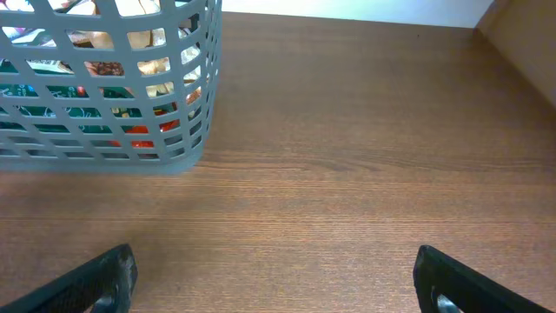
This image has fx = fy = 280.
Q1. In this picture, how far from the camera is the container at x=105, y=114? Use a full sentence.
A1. Measured from the camera, the container at x=105, y=114 is 245 millimetres away.

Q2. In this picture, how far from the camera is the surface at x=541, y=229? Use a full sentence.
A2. Measured from the camera, the surface at x=541, y=229 is 341 millimetres away.

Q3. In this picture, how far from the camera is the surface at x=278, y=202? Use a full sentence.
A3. Measured from the camera, the surface at x=278, y=202 is 332 millimetres away.

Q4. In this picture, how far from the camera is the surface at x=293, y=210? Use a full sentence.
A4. Measured from the camera, the surface at x=293, y=210 is 326 millimetres away.

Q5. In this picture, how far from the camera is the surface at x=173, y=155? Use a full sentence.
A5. Measured from the camera, the surface at x=173, y=155 is 329 millimetres away.

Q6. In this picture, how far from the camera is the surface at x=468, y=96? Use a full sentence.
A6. Measured from the camera, the surface at x=468, y=96 is 499 millimetres away.

